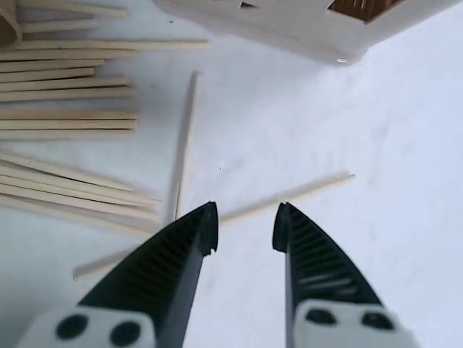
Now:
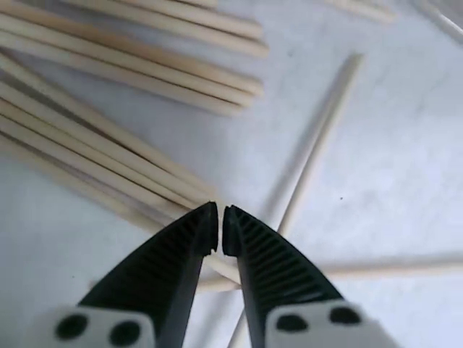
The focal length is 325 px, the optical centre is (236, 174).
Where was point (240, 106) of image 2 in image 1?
[130, 129]
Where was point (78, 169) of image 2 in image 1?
[42, 200]
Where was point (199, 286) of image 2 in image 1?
hidden
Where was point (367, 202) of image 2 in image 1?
[237, 166]
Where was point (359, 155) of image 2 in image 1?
[221, 137]
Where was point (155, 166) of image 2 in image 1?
[89, 184]
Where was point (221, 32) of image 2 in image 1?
[103, 88]
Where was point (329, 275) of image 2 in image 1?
[227, 220]
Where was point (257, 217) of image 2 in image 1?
[167, 197]
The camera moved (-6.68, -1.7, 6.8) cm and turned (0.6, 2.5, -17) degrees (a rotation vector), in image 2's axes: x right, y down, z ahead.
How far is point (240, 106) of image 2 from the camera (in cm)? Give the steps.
Same point in image 1: (130, 129)
Lens distortion: small
Corrected for the turn = (130, 129) rotated by (-0.6, -2.5, 17) degrees = (132, 100)
Parallax in x = 132 - 240 = -108 px
Pixels from centre = 132 - 236 = -104 px
Depth = (focal length * move right - pixels from centre * move ahead) / parallax = (325 * (-6.68) - (-104) * 6.8) / (-108) = (-2171 - (-707.2)) / (-108) = -1463.8 / (-108) = 13.6 cm
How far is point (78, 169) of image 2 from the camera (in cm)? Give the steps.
Same point in image 1: (42, 200)
Lens distortion: small
Corrected for the turn = (42, 200) rotated by (-0.6, -2.5, 17) degrees = (23, 143)
Parallax in x = 23 - 78 = -55 px
Pixels from centre = 23 - 236 = -213 px
Depth = (focal length * move right - pixels from centre * move ahead) / parallax = (325 * (-6.68) - (-213) * 6.8) / (-55) = (-2171 - (-1448.4)) / (-55) = -722.6 / (-55) = 13.1 cm
